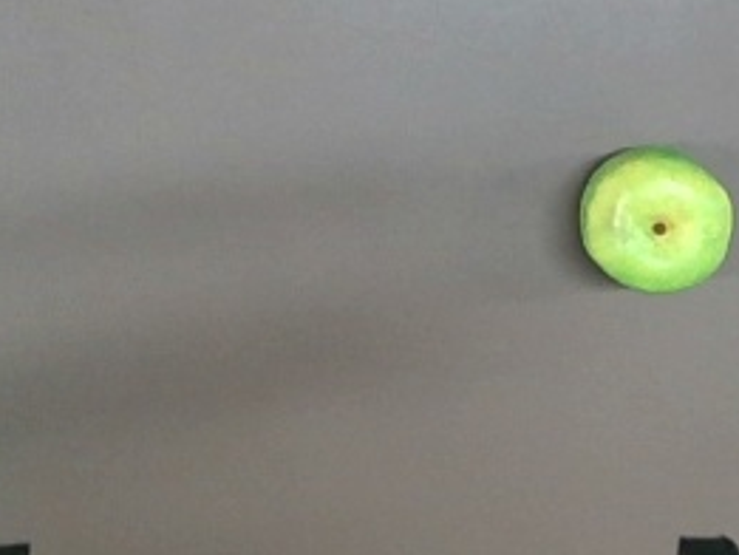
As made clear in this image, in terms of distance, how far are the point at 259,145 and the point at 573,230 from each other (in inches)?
7.40

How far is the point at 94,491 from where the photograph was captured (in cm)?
68.9

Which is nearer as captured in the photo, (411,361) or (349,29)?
(349,29)

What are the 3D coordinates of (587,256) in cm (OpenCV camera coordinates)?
(12.7, -1.3, 63.7)

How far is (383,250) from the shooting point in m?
0.642

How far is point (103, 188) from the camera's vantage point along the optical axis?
642 mm

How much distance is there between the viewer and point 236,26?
61.5cm

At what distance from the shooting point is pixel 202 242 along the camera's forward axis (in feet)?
2.122

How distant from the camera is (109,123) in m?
0.632

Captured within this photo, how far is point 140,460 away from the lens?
0.683 meters

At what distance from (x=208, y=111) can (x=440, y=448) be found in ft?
0.796

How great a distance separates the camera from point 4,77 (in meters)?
0.629

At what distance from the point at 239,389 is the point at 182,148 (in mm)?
147

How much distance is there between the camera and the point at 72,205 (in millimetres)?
646

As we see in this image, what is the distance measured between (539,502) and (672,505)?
81mm

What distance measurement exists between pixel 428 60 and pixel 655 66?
0.423ft

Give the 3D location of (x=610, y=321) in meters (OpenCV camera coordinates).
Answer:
(0.142, 0.025, 0.645)

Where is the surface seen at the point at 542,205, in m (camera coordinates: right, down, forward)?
(0.100, -0.042, 0.630)

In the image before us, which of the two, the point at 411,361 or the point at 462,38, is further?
the point at 411,361

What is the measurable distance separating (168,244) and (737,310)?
0.336 m

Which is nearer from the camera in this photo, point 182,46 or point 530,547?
point 182,46
